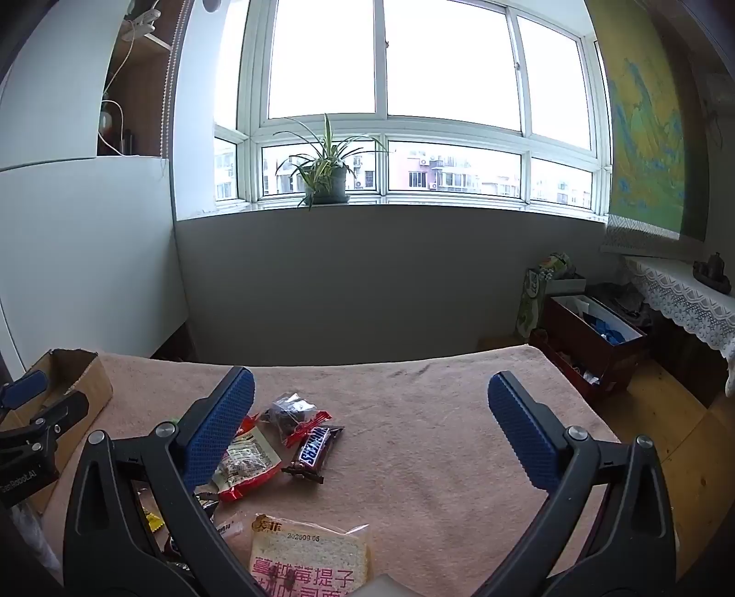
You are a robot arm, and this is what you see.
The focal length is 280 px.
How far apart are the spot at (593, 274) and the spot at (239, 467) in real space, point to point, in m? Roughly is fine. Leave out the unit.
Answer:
1.21
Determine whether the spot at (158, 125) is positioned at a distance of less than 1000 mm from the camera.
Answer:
yes
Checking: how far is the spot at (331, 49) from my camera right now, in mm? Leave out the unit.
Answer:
1154
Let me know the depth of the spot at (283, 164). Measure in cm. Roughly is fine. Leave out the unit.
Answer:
140
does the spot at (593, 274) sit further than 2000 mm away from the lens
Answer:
no
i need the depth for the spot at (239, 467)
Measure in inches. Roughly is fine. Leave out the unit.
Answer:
8
